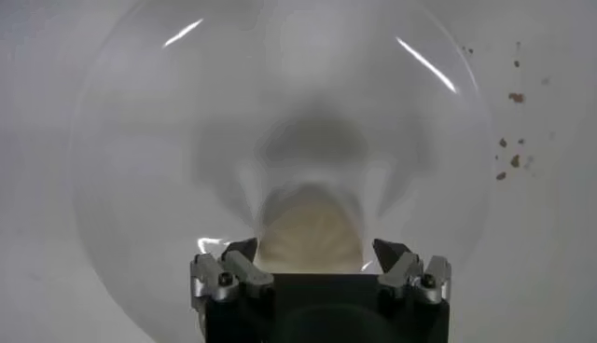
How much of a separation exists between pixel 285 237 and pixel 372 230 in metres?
0.07

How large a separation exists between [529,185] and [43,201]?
15.91 inches

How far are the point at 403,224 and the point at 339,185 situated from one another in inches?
2.53

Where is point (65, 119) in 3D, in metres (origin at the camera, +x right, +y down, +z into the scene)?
(-0.183, -0.041, 0.234)

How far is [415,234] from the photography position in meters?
0.26

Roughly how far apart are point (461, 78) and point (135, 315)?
0.32m

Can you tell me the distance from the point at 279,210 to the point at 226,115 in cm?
8.7

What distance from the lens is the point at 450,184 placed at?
0.26m

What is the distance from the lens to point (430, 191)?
0.847 feet

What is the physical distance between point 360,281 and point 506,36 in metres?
0.25

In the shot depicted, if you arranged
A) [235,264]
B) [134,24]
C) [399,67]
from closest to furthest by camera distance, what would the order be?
[235,264], [134,24], [399,67]

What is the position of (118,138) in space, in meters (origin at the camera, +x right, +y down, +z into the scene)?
(-0.139, -0.026, 0.228)

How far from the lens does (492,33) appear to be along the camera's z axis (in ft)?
0.86

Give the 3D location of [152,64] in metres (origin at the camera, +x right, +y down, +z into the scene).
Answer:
(-0.112, -0.081, 0.227)

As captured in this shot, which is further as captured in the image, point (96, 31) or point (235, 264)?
point (96, 31)

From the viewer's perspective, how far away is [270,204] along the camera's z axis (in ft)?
0.81

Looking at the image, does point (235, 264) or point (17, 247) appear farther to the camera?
point (17, 247)

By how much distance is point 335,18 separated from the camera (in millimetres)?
239

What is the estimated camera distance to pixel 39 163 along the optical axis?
233 mm

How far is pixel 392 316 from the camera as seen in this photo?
135 mm

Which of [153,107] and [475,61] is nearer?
[153,107]

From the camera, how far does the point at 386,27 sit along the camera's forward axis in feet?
0.79

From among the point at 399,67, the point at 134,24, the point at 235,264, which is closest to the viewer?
the point at 235,264
